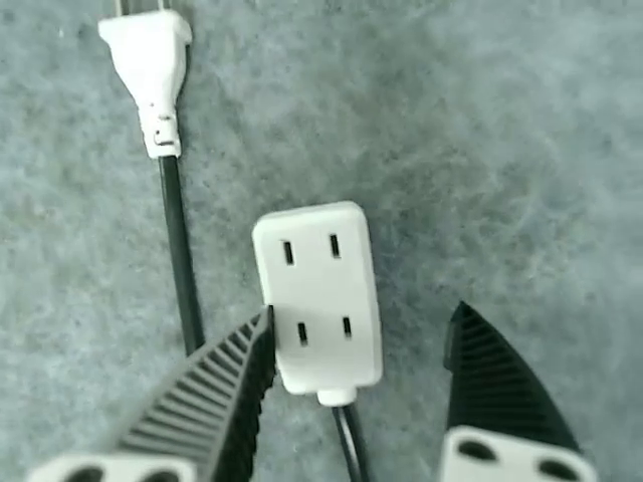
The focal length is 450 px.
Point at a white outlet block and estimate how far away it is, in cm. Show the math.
Pixel: (316, 297)
Edges: (305, 207), (342, 404)
Size in pixels = sqrt((342 - 305)**2 + (404 - 207)**2) = 200 px
Actual size ~ 5.8 cm
Distance = focal length * actual size / size in pixels = 450 * 5.8 / 200 = 13.1 cm
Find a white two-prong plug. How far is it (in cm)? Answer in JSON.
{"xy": [146, 59], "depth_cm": 13.0}
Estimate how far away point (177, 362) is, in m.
0.144
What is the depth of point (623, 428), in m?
0.137
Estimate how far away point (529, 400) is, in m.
0.087
